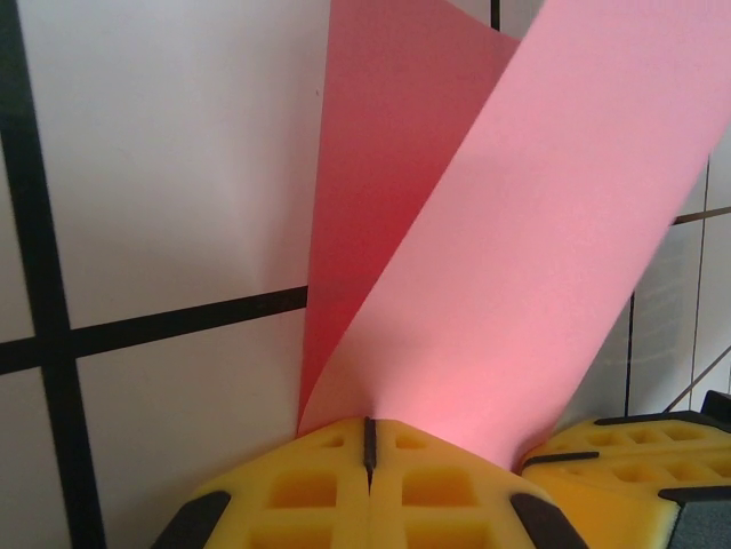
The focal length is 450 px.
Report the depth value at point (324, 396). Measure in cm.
8.8 cm.
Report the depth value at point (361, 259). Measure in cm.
9.0 cm.
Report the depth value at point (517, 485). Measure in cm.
6.5 cm.
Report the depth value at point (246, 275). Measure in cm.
7.6 cm.
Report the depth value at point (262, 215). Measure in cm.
7.6 cm.
